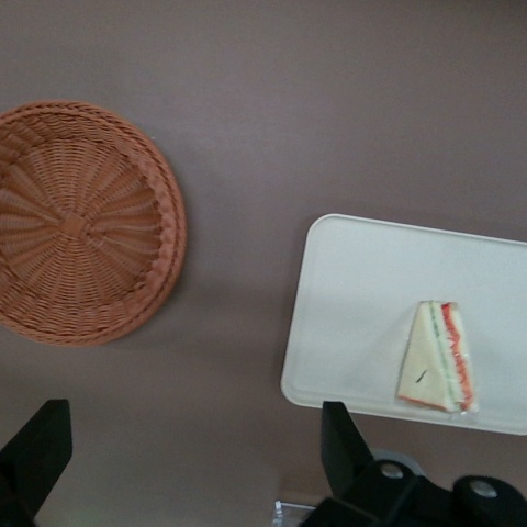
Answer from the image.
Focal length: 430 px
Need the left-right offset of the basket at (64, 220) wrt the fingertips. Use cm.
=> Left: 19.9 centimetres
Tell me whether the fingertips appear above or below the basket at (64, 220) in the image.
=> Below
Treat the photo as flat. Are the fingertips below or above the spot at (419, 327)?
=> Below
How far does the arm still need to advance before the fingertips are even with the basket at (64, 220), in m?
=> About 0.393 metres
